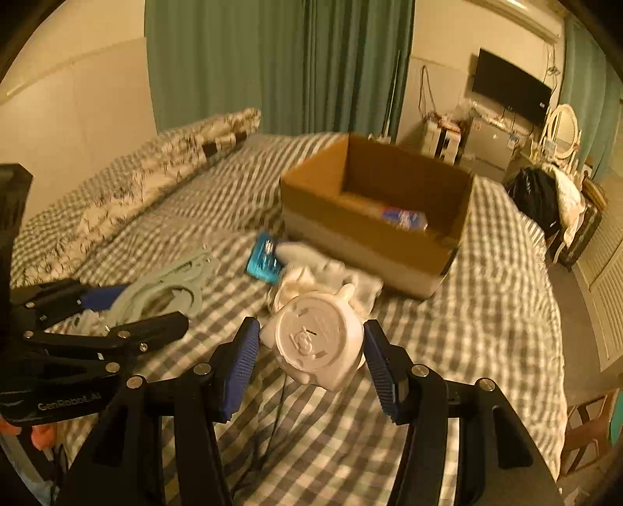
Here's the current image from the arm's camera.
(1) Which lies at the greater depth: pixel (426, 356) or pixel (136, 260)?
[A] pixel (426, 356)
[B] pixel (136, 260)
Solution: [B] pixel (136, 260)
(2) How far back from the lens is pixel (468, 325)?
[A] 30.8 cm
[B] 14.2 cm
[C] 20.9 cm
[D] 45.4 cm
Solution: [C] 20.9 cm
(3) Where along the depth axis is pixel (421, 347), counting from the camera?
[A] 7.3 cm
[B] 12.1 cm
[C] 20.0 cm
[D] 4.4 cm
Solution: [C] 20.0 cm
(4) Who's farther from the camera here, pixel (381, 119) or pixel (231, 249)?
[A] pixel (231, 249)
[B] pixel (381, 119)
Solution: [B] pixel (381, 119)
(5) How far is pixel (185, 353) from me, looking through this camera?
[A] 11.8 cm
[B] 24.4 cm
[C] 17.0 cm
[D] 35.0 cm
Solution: [C] 17.0 cm
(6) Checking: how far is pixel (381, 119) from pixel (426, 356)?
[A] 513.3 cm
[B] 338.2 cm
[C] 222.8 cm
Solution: [C] 222.8 cm
